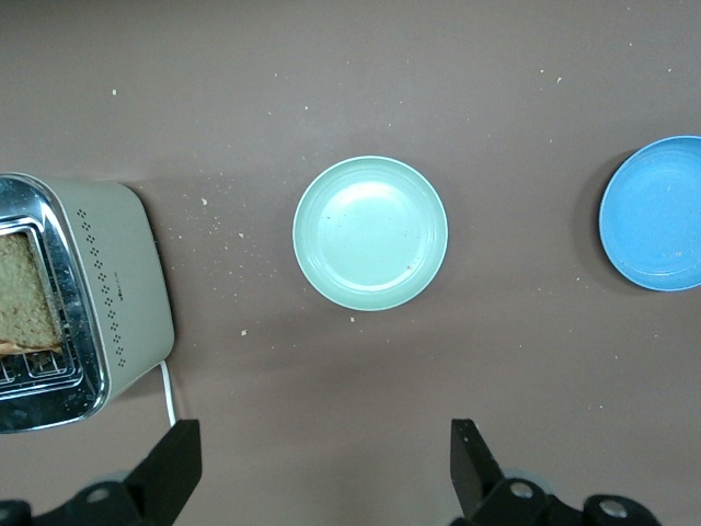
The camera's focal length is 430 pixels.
Would you say point (x=141, y=495) is behind point (x=318, y=59), depth-wise, from the camera's view?
=> no
From where this photo was taken, how far away is point (x=493, y=145)?
=> 548 millimetres
Estimate how far from the lens point (x=590, y=366) is.
=> 592 millimetres
